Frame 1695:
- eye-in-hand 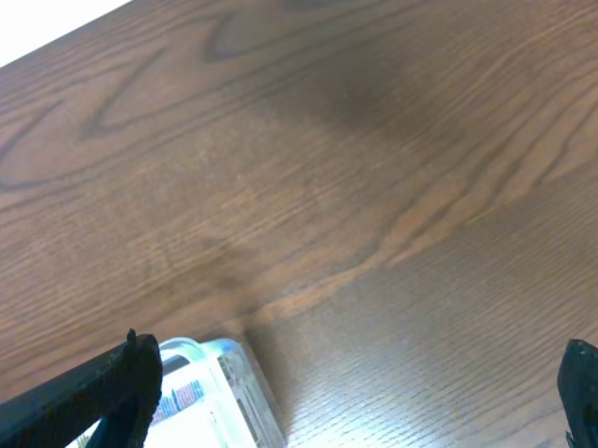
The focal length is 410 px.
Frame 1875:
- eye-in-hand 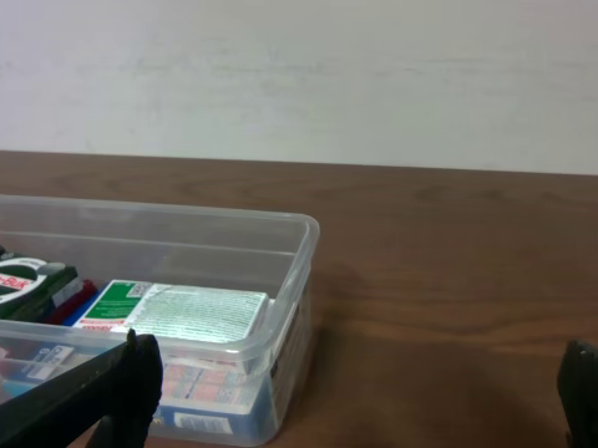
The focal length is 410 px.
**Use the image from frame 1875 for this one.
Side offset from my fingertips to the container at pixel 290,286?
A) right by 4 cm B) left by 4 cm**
B

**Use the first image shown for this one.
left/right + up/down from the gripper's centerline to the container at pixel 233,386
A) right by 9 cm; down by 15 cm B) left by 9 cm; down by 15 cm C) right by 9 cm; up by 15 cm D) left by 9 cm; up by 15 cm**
B

